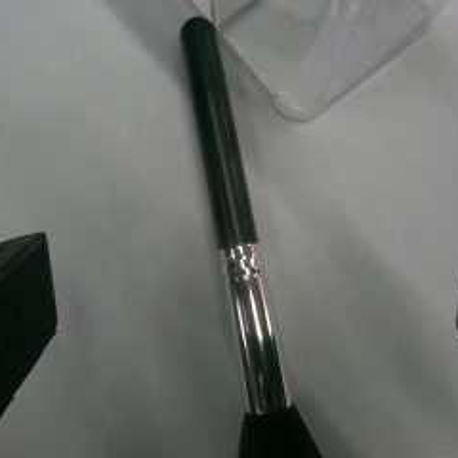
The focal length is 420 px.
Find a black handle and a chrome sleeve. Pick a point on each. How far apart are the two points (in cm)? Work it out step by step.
Black handle: at (231, 205), depth ≈ 12.9 cm
Chrome sleeve: at (262, 367), depth ≈ 12.2 cm
Gap across the image ≈ 4.9 cm
Depth gap = 12.9 − 12.2 = 0.7 cm
Total distance = √(gap across the image² + depth gap²) = √(4.9² + 0.7²) = 4.9 cm
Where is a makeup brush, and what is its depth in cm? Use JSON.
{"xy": [275, 436], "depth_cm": 11.6}
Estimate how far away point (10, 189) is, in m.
0.139
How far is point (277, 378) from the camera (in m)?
0.122
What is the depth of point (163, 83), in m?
0.140
